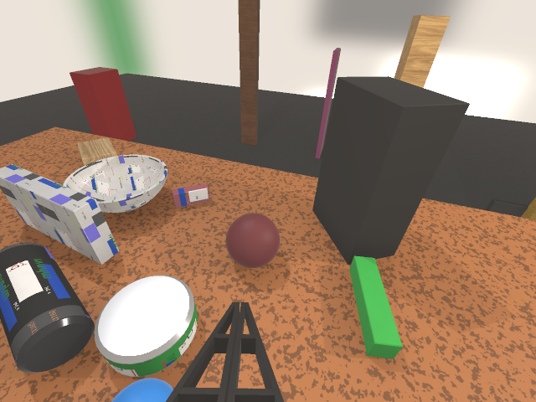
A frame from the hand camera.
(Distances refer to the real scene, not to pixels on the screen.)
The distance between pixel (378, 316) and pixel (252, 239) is 6 in.
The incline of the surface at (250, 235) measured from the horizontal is 36°.
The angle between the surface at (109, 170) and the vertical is 34°.
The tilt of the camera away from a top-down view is 53°.
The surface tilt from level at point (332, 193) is 90°.
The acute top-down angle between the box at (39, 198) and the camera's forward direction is 66°.
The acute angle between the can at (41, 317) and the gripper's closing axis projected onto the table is 41°.
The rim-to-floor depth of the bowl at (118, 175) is 2 in.
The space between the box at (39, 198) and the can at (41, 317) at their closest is 1 in.
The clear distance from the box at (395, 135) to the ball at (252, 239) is 3 in.
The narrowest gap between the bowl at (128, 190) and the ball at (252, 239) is 5 in.
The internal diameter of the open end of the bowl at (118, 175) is 5 in.
